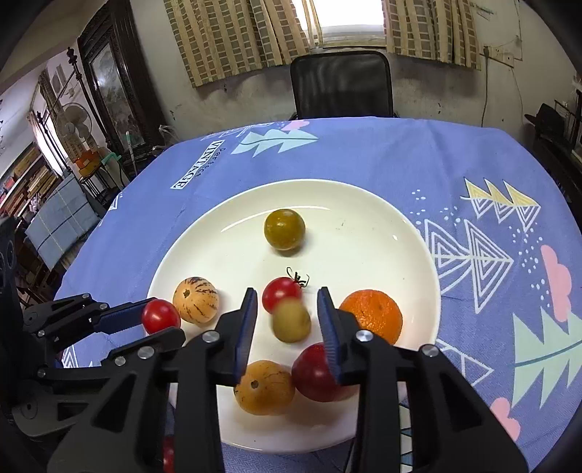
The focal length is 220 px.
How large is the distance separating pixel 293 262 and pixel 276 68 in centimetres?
116.5

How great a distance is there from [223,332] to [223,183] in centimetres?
29.5

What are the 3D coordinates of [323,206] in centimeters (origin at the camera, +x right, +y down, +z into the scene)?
(3.8, -3.4, 23.6)

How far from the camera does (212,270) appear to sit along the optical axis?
22.7 cm

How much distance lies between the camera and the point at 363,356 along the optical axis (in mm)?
69

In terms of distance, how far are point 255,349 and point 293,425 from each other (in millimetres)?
71

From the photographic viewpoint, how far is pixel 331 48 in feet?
2.562

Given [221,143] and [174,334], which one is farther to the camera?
[221,143]

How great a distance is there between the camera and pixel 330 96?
2.650ft

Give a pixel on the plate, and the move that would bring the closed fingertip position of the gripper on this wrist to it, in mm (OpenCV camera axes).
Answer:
(382, 237), offset (85, -37, 62)

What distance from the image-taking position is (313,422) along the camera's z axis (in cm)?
10.7

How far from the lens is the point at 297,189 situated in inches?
9.71

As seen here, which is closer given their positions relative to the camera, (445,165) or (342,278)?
(342,278)

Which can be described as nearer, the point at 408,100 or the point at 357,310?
the point at 357,310

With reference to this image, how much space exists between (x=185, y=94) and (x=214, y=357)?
62.11 inches

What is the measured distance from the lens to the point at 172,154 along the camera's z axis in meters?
0.512

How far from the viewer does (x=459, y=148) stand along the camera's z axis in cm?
26.0

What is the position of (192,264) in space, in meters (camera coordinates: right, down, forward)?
(-0.105, 0.029, 0.230)
